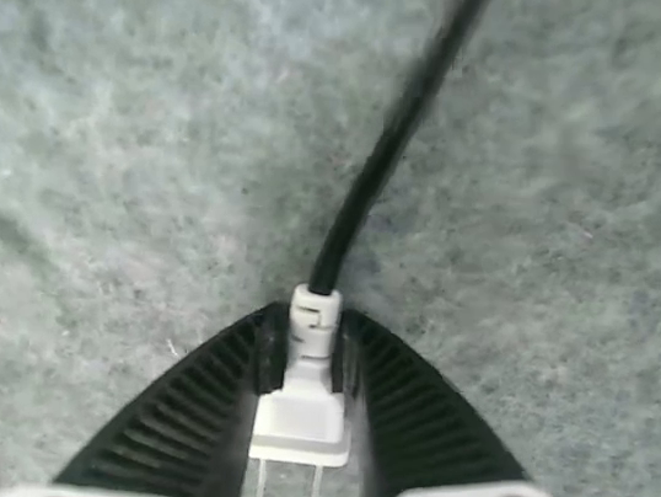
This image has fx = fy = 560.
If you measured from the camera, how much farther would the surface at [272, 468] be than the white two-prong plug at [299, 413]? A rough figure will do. The offset in depth of the surface at [272, 468] relative to the white two-prong plug at [299, 413] is 0.02 meters.
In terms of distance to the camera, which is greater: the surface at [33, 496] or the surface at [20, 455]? In terms of distance to the camera, between the surface at [33, 496] and the surface at [20, 455] the larger belongs to the surface at [20, 455].
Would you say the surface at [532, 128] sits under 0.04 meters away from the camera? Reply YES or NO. NO
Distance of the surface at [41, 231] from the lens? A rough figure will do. The camera depth at the surface at [41, 231] is 0.11 meters.
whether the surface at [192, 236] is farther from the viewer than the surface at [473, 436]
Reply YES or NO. YES
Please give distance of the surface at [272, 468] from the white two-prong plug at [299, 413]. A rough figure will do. Straight-line distance, the surface at [272, 468] to the white two-prong plug at [299, 413]: 0.03 meters.
